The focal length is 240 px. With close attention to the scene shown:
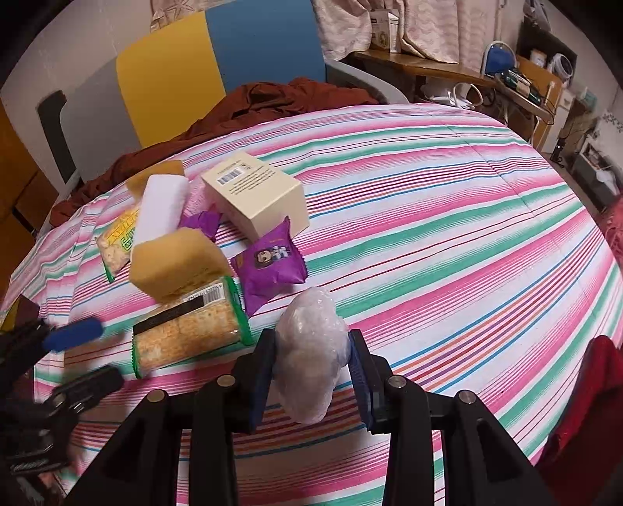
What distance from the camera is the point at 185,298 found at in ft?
0.53

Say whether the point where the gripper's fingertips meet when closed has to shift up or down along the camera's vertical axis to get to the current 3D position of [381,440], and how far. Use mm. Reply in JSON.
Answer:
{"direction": "down", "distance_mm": 69}

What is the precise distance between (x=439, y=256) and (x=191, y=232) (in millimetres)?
196

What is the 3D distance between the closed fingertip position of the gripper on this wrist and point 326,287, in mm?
58

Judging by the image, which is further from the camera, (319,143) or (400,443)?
(319,143)

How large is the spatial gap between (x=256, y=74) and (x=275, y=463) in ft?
3.13

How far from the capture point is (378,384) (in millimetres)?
73

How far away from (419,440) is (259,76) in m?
0.94

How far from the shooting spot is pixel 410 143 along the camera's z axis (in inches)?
10.78

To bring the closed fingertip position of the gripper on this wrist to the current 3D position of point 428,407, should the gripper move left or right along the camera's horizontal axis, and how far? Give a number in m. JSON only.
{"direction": "right", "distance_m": 0.035}

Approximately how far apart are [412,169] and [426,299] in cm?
16.4

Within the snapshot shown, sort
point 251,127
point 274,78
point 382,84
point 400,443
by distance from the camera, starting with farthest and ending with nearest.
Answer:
point 274,78 → point 382,84 → point 251,127 → point 400,443

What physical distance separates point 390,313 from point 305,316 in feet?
0.28

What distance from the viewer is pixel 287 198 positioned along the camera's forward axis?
0.563 feet

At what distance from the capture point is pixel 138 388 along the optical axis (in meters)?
0.15

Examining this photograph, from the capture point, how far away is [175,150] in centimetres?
34.4

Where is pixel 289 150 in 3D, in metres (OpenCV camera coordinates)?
(-0.027, -0.159, 0.283)

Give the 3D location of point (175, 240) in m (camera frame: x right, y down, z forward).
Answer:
(-0.094, -0.022, 0.146)

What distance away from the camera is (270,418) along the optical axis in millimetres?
133

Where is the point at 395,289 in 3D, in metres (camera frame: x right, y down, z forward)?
(0.064, 0.013, 0.173)

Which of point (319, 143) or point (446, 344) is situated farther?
point (319, 143)

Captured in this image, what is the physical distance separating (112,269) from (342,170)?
0.29 meters

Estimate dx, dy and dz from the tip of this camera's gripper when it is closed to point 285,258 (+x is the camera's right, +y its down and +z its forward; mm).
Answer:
(-18, -46, 34)

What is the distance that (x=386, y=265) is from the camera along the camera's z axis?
0.18 metres

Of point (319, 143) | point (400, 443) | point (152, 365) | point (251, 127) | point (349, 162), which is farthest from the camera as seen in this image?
point (251, 127)

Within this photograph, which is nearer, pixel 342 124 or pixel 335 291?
pixel 335 291

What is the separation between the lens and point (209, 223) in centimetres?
20.5
